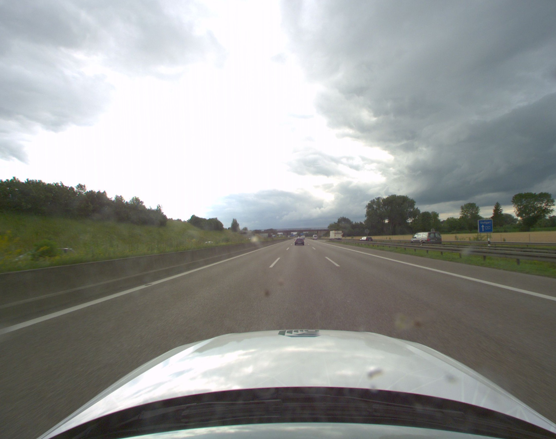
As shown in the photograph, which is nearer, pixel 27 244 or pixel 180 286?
pixel 180 286

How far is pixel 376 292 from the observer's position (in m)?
6.52

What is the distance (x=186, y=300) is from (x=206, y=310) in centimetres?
126

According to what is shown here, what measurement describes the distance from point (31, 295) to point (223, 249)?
1384 cm

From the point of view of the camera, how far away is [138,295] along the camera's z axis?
730 cm

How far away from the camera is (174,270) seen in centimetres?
1170

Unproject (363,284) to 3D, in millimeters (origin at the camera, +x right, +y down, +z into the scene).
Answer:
(2708, 2029, 7571)

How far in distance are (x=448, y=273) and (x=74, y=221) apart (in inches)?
2283

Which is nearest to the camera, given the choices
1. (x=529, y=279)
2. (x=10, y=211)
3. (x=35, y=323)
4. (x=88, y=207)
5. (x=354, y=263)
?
(x=35, y=323)

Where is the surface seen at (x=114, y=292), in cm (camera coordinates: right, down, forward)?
(-479, 216, 764)

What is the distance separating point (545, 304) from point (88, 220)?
64.0m

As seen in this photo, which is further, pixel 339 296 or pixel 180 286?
pixel 180 286

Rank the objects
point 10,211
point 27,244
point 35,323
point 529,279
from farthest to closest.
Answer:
1. point 10,211
2. point 27,244
3. point 529,279
4. point 35,323

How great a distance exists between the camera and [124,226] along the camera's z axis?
5874 cm

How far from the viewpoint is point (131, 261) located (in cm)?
912

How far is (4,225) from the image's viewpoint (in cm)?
3513

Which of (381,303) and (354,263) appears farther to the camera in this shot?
(354,263)

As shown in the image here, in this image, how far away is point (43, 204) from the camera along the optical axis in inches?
1727

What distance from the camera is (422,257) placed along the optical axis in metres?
17.0

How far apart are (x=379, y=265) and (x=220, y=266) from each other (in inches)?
338

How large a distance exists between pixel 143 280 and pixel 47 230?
41.4 m

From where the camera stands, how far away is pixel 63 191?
47.3 metres

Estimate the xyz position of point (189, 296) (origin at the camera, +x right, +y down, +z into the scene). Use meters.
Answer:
(-2.36, 2.06, 6.86)
